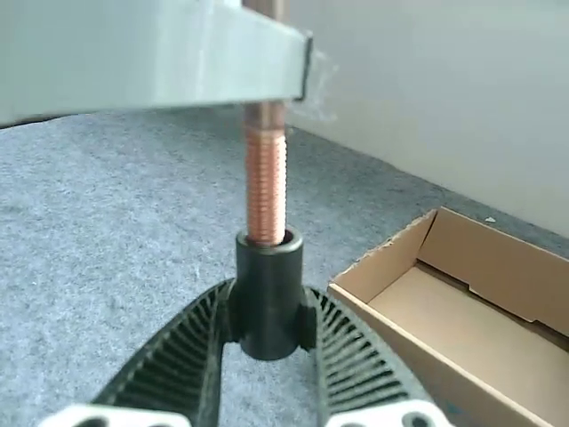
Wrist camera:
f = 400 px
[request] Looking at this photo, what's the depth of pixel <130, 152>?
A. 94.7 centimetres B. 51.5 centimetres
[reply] B
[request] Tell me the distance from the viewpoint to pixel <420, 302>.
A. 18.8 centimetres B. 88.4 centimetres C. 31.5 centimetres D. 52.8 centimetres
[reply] C
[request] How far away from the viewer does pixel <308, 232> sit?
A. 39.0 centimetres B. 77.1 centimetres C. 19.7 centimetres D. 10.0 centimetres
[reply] A
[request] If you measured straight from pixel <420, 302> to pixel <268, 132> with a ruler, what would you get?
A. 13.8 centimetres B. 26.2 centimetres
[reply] B
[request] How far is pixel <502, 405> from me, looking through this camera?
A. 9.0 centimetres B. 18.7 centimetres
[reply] B
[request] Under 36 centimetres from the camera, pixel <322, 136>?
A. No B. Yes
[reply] A
